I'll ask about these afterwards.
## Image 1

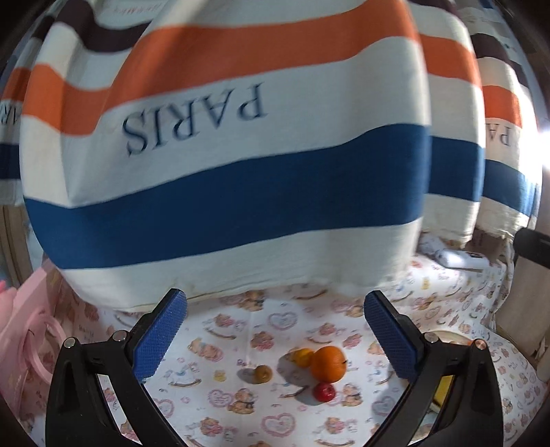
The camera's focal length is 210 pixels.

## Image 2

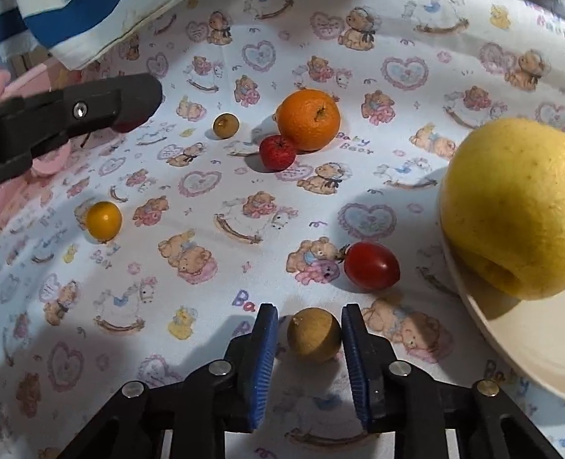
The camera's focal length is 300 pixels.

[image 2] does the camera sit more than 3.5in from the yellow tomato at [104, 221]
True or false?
true
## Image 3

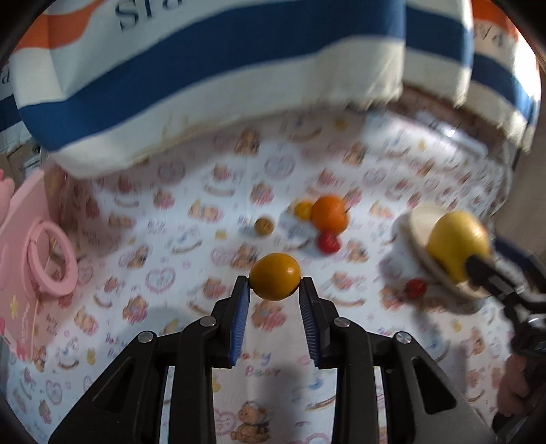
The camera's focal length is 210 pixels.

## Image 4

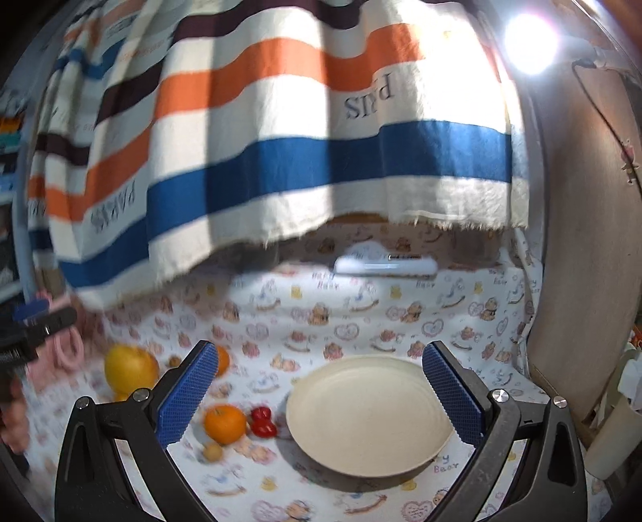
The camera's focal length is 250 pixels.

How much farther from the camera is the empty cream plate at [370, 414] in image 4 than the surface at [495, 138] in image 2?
6.5in
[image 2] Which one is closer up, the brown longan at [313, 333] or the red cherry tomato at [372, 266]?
the brown longan
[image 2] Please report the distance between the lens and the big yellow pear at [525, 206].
2.8in
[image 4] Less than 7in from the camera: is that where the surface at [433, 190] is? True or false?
false
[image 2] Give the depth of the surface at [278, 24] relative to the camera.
8.0in
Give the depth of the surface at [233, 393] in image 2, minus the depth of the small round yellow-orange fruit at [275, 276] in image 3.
-1.5in
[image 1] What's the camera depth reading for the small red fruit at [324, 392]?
7.2in
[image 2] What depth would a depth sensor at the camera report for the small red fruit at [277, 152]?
8.1in
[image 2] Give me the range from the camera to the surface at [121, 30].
7.9in
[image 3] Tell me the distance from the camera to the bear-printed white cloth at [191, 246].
9.2in
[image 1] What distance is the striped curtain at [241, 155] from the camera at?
6.5in
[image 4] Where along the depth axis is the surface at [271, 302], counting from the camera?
13.2in
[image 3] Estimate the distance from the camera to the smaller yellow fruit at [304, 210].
10.4in
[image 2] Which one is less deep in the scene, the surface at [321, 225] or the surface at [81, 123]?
the surface at [81, 123]
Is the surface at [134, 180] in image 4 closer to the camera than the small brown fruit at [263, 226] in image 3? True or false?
false
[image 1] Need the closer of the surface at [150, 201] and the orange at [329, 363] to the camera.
the surface at [150, 201]
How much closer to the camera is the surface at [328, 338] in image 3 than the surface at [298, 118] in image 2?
5.4in
